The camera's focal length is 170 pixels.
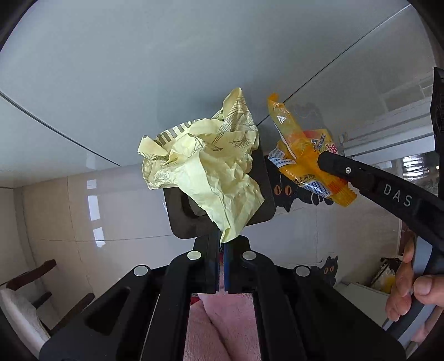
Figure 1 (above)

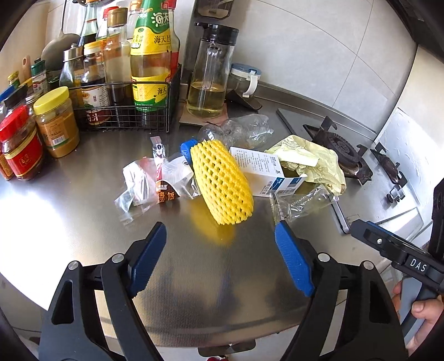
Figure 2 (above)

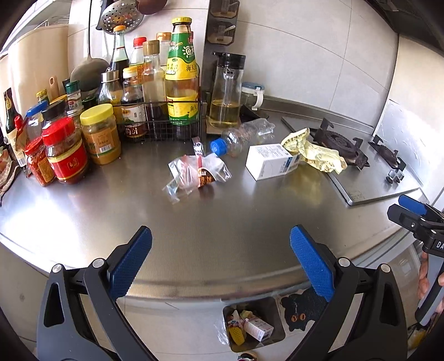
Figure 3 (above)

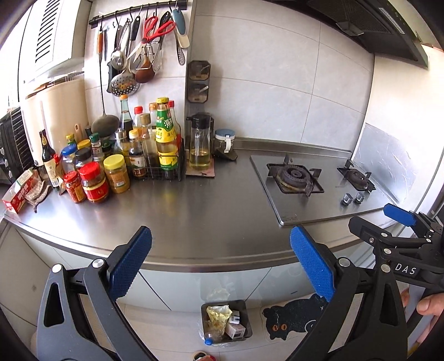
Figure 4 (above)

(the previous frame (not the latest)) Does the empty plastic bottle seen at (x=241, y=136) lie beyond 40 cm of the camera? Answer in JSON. {"result": false}
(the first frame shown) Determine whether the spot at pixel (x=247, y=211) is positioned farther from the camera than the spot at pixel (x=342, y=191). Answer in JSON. {"result": false}
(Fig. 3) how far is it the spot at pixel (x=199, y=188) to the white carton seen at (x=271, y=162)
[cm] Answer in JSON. {"result_cm": 12.5}
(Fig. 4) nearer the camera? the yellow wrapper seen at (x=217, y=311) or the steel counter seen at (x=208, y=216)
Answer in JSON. {"result": "steel counter"}
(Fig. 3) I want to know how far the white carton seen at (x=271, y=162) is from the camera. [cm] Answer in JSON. {"result_cm": 27.7}
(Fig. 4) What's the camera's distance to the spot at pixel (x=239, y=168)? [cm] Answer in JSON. {"result_cm": 66.1}
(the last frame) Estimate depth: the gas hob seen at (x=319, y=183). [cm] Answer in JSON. {"result_cm": 60.6}
